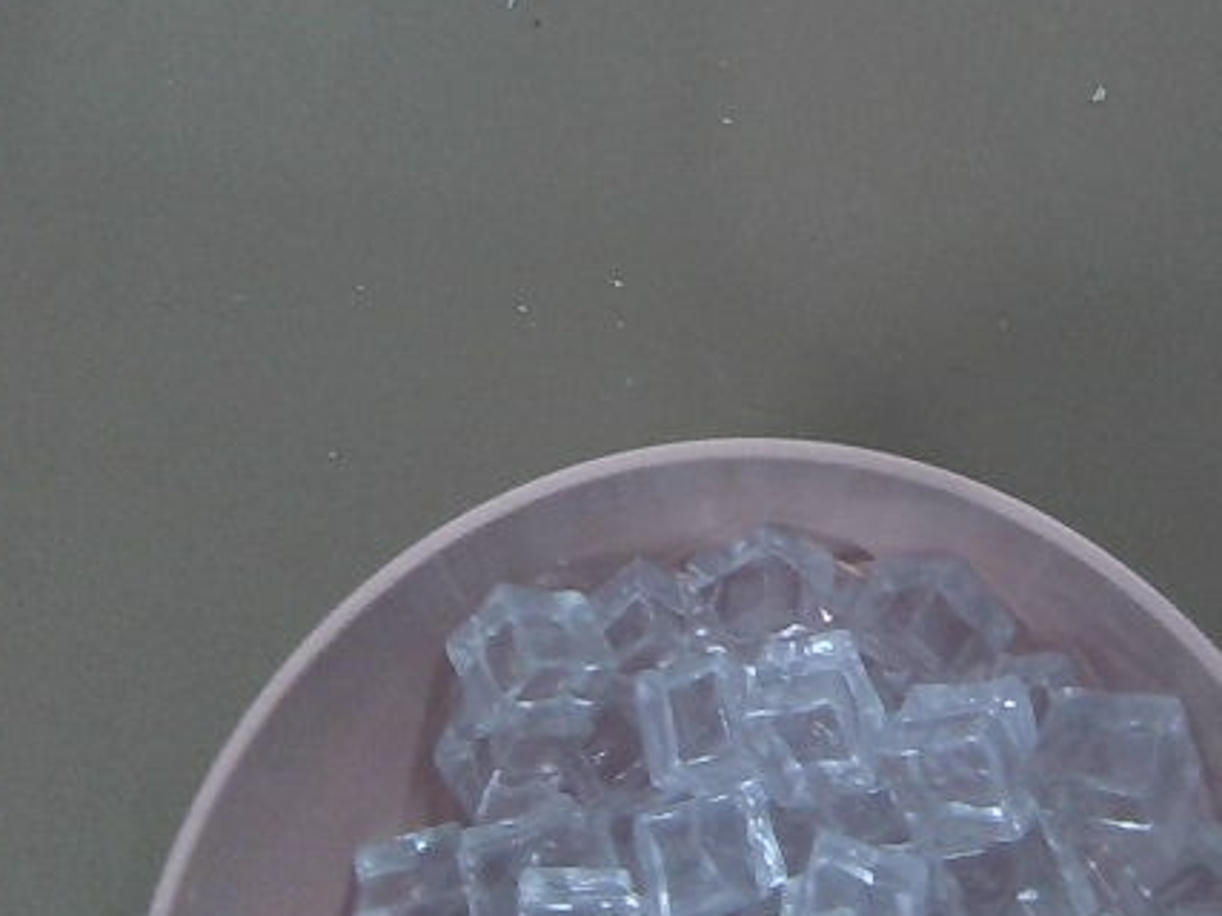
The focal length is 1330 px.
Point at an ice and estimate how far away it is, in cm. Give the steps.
Pixel: (573, 908)
Opposite edges: (519, 908), (639, 908)
Apparent size = 639 - 519 = 120 px
True size ≈ 2.2 cm
Depth = focal length * true size / apparent size = 1330 * 2.2 / 120 = 24.4 cm
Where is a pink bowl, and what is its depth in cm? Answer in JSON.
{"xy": [319, 771], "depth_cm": 24.3}
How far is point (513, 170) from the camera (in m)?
0.34
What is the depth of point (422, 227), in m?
0.34
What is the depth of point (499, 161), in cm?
34.2
